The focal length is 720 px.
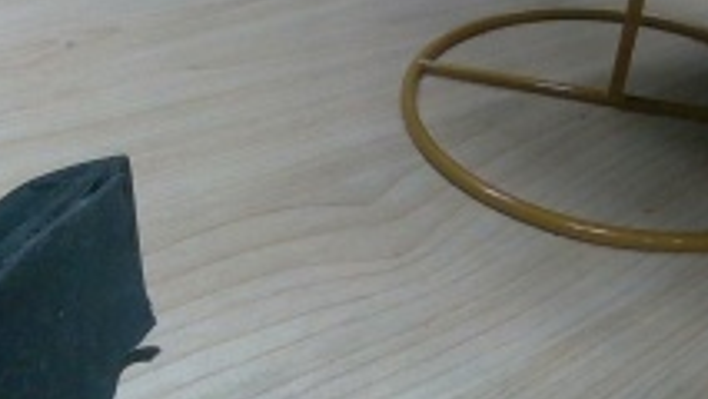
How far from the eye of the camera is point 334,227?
0.709 ft

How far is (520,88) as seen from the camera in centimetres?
27.5

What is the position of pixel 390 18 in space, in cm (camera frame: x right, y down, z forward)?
(1.7, -8.3, 32.7)

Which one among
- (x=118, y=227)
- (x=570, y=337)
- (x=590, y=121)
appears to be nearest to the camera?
(x=118, y=227)

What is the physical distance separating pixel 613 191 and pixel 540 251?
3.8 cm

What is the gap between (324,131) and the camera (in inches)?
10.10

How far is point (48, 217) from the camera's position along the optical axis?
0.258 feet

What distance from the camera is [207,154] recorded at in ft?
0.811

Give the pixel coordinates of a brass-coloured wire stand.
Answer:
(619, 131)

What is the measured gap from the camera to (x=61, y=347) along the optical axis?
8.0 cm

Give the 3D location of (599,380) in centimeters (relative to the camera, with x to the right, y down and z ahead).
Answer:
(5.9, 4.3, 17.0)

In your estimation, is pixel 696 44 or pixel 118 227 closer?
pixel 118 227

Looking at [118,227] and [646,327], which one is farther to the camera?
[646,327]

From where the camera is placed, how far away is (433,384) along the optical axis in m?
0.171

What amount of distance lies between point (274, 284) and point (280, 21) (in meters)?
0.165

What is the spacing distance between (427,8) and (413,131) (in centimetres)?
10.7

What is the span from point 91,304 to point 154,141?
0.176 m

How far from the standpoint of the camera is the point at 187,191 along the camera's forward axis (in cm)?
23.1
